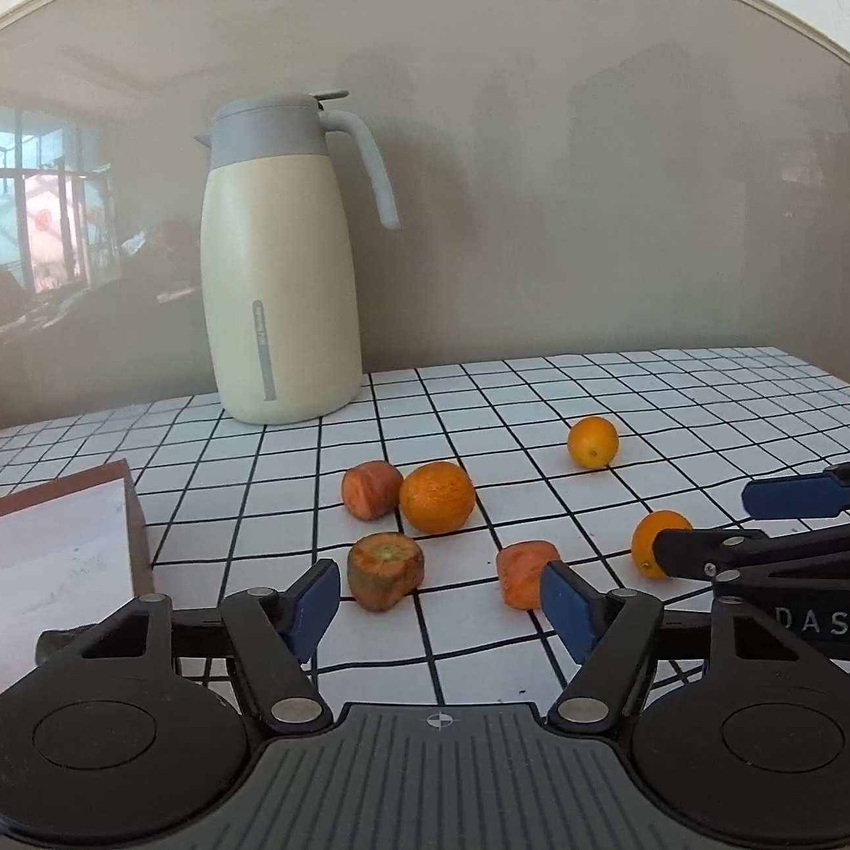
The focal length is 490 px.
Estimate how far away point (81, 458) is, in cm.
34.6
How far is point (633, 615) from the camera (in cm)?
8.7
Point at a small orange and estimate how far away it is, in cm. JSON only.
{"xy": [439, 497], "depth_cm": 24.2}
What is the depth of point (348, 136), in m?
0.407
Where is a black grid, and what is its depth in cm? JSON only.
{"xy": [242, 506], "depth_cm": 28.4}
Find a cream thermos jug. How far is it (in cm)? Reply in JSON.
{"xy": [278, 293], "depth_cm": 33.9}
